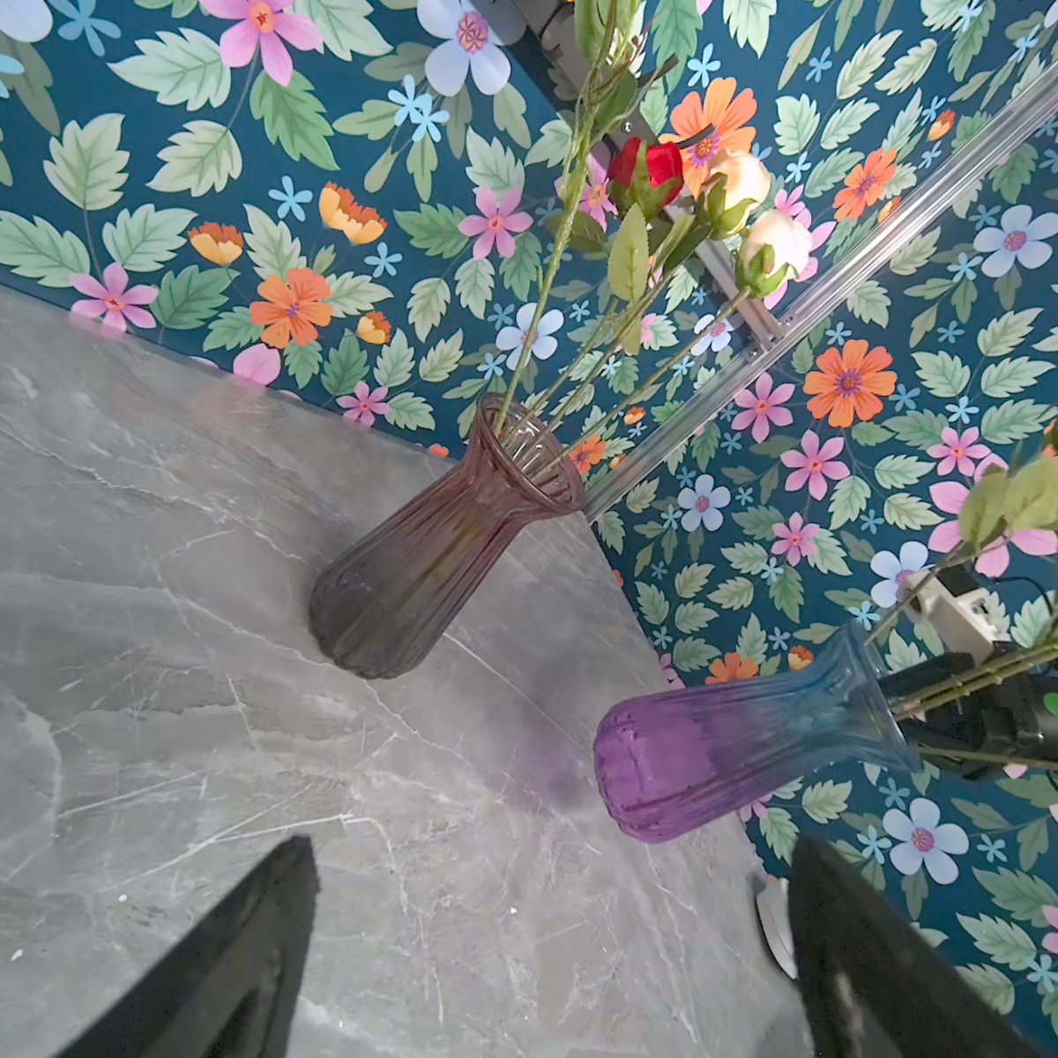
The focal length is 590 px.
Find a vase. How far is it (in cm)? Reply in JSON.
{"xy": [395, 589], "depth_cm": 42.6}
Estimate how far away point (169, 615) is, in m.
0.382
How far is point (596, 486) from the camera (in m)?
1.089
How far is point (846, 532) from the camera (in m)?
0.843
